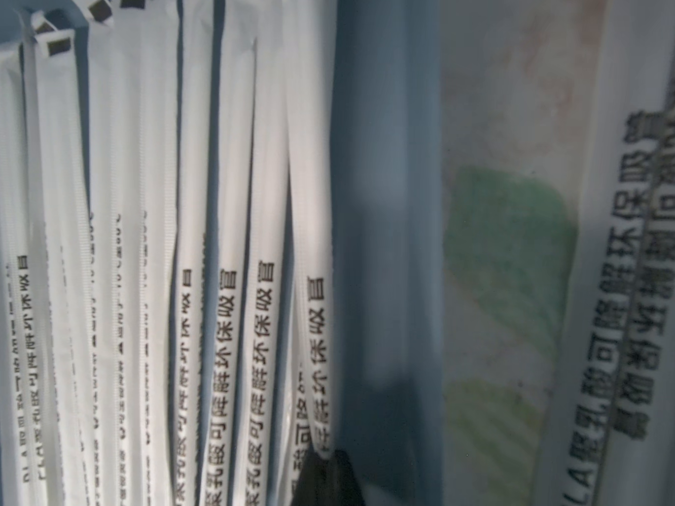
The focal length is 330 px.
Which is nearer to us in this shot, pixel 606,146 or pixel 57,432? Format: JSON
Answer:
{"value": "pixel 606,146"}
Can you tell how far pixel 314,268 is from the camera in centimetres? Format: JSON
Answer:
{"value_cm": 8.8}
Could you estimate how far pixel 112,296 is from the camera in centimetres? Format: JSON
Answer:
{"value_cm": 10.8}
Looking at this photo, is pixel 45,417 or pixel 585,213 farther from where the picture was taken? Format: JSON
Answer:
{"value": "pixel 45,417"}
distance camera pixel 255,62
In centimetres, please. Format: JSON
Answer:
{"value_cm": 9.7}
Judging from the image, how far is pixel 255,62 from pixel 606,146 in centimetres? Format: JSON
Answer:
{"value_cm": 9.0}
